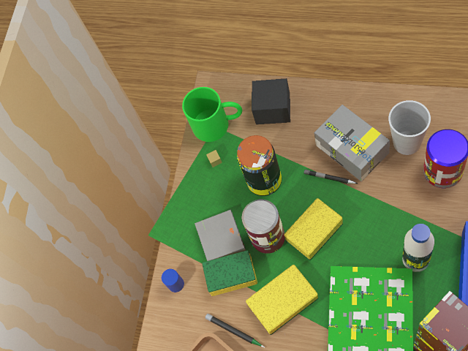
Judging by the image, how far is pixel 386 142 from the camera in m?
1.42

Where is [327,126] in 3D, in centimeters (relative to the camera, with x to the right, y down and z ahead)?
(18.0, -9.4, 145.6)

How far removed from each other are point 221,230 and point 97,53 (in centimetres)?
49.6

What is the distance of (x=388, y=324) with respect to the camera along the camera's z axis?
4.360ft

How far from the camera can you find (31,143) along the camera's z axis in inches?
54.29

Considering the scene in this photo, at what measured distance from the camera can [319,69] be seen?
2275 millimetres

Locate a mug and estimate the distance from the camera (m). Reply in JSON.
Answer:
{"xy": [203, 108], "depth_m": 1.569}

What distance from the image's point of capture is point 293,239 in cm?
140.1

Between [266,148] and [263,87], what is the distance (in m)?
0.19

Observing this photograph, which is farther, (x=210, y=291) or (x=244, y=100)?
(x=244, y=100)

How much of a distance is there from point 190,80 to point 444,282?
1207 mm

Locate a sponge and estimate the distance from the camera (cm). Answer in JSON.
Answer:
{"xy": [229, 273], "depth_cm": 139.6}

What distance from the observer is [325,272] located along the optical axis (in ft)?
4.60

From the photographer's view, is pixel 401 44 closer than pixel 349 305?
No

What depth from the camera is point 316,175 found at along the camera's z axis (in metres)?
1.47

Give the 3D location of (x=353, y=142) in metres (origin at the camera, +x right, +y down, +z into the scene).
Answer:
(0.228, -0.063, 1.434)

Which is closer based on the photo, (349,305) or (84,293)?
(349,305)

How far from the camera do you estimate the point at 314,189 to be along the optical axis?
147.2cm

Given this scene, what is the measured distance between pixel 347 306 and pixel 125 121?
0.76 meters
